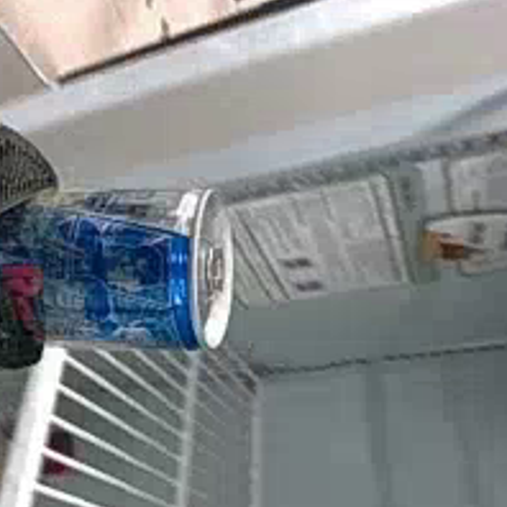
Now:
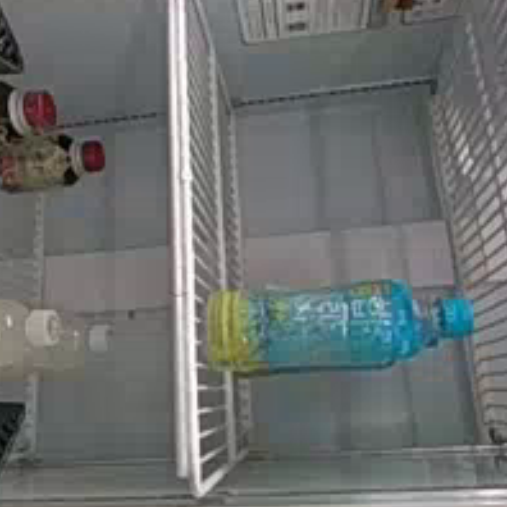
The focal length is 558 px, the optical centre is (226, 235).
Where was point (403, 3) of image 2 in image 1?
[452, 253]
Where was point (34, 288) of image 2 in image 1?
out of view
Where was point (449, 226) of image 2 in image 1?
out of view
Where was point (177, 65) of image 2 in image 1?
[42, 388]
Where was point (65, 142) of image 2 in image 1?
hidden
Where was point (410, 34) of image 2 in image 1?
[480, 287]
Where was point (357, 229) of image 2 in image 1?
out of view
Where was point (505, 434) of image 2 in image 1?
out of view
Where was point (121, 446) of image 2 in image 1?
out of view
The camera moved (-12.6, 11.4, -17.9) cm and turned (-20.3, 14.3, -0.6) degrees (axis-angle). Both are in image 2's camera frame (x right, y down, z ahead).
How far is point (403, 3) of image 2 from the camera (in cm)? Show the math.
In image 1: (452, 253)
Lens distortion: small
Corrected for the turn = (452, 253) rotated by (20.3, -14.3, 0.6) degrees = (309, 55)
Parallax in x = 309 - 403 = -94 px
Pixels from centre = 309 - 226 = 83 px
Depth = (focal length · move right - pixels from centre · move ahead) / parallax = (558 · (-12.6) - 83 · (-17.9)) / (-94) = (-7030.8 - (-1485.7)) / (-94) = -5545.1 / (-94) = 59.0 cm
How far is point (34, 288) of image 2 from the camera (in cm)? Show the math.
In image 1: out of view, so can't triangulate
Estimated depth ≈ 76.5 cm
